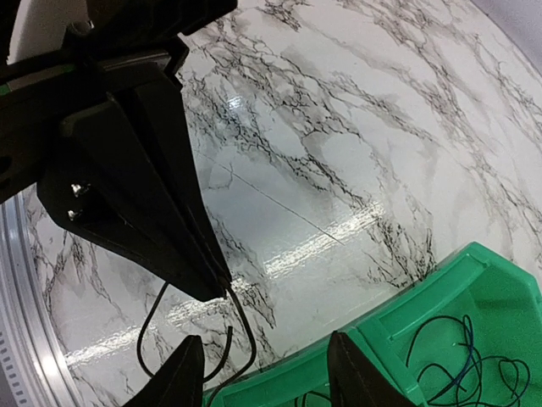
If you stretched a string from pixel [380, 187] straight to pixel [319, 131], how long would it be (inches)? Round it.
approx. 3 in
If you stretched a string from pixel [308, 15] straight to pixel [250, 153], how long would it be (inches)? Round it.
approx. 8 in
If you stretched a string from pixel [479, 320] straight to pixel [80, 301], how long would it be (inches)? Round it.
approx. 15 in
